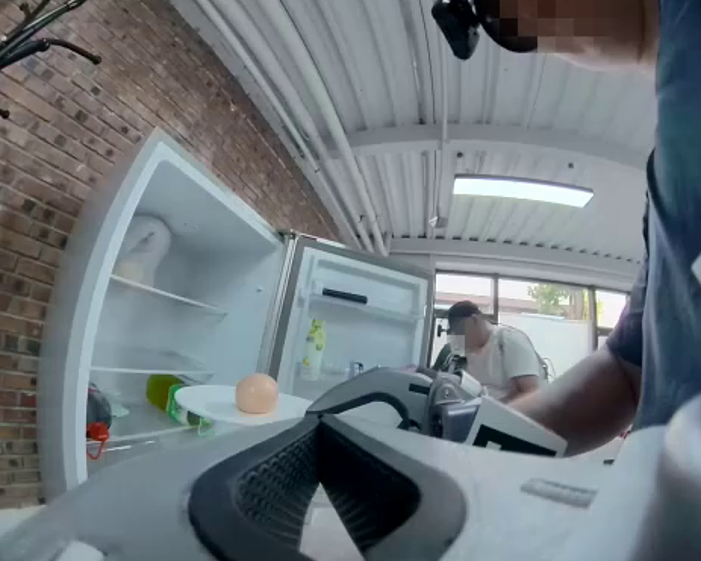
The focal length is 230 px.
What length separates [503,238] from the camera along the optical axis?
3.150 m

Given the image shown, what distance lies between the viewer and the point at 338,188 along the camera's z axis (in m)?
2.164

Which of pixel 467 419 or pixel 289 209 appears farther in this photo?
pixel 289 209

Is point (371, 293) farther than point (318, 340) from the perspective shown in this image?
Yes

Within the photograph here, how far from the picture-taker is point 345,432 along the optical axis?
82mm

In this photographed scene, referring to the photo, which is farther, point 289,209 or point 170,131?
point 289,209

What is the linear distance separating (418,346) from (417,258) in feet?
9.651

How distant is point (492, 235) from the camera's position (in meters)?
3.144

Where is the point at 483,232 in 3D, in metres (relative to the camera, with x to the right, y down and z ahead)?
(1.927, -0.713, 3.112)

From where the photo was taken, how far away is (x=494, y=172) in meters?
2.090

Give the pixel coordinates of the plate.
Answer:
(214, 407)

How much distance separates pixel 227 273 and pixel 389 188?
2346mm

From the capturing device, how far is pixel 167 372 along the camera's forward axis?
0.451m

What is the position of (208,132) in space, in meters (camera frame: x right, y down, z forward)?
(-0.749, -0.832, 1.010)

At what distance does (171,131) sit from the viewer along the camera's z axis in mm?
806

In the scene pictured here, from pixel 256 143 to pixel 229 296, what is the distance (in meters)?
1.258

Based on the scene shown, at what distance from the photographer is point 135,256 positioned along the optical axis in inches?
18.49

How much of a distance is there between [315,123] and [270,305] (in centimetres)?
175.5
